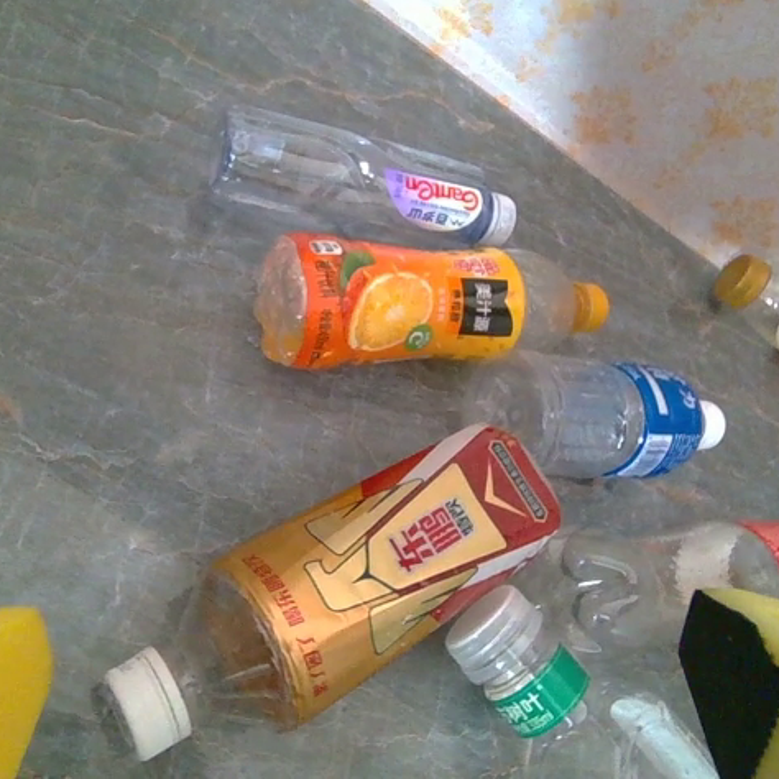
Query: Picture this frame reflected across its horizontal center line. On which side of the grey cap at column 488, row 638, right or left, does the orange juice bottle at column 339, row 301 land?
Result: left
Query: After releasing the grey cap at column 488, row 638, which way in the camera image should the wrist move to get to the orange juice bottle at column 339, row 301, right or left?
Result: left
